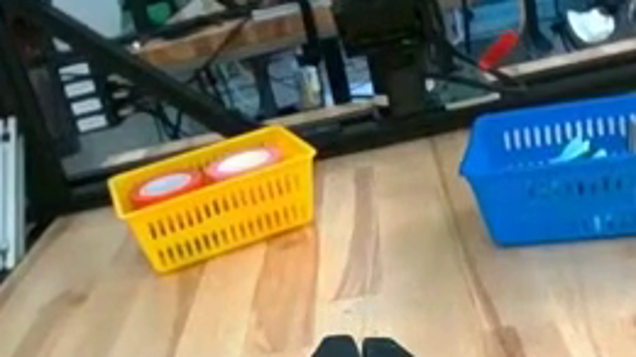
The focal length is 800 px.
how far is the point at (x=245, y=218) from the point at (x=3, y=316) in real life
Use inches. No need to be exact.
around 8 in
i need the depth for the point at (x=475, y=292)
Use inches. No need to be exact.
around 18 in
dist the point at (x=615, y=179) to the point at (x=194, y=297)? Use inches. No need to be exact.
around 11 in
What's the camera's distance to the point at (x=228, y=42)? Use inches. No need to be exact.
around 70 in
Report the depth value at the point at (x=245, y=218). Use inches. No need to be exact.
around 23 in
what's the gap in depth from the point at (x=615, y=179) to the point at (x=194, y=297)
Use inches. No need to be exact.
around 3 in
